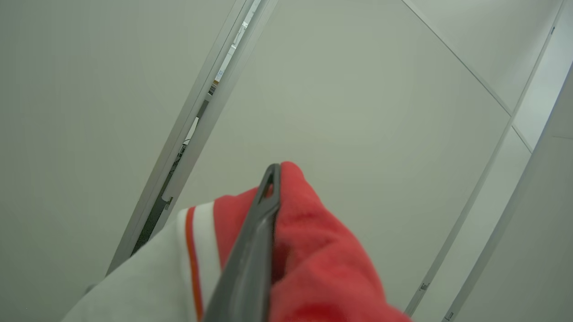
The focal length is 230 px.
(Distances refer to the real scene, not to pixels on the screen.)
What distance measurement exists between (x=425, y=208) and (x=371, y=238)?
0.837 feet

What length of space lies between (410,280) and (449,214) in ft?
1.002

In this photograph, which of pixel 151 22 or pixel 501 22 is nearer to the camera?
pixel 151 22

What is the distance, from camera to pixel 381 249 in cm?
78.5

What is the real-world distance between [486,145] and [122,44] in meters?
1.197

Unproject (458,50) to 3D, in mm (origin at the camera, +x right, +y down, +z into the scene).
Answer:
(530, -342, 669)

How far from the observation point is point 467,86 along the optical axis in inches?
29.16

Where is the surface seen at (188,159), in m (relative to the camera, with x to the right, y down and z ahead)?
(-0.226, -0.004, 0.509)

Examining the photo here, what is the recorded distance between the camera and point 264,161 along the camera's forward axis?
550 millimetres

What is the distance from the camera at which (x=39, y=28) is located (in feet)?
1.161

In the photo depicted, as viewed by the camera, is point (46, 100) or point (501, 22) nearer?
point (46, 100)

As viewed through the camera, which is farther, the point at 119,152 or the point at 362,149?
the point at 362,149

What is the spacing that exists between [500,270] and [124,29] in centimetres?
137.4

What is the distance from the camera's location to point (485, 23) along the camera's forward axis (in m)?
0.676

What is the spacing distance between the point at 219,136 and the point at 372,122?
16.47 inches

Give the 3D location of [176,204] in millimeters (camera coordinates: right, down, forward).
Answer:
(-261, 103, 522)

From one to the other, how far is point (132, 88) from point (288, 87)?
0.327m

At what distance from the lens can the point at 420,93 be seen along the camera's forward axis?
0.670 meters

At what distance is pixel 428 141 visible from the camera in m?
0.735

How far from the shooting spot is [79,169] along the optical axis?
0.432 metres

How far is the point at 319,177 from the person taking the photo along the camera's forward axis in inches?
24.42
